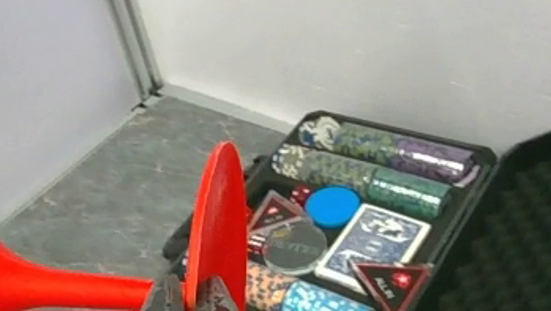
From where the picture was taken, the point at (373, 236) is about 60.6 cm away.
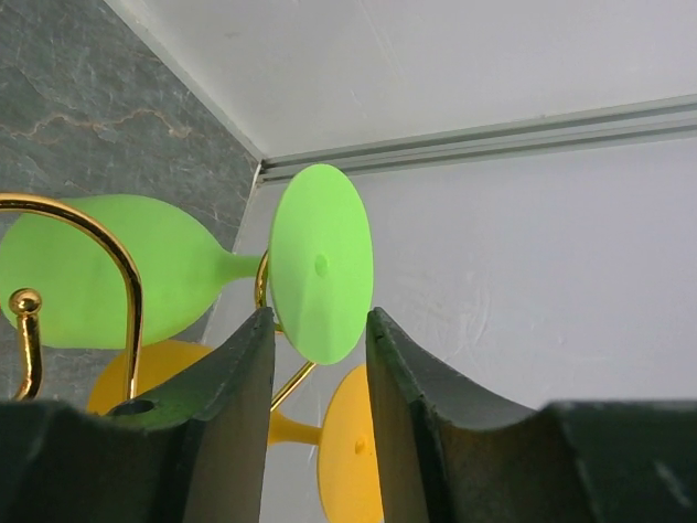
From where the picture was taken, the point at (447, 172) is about 59.1 cm away.
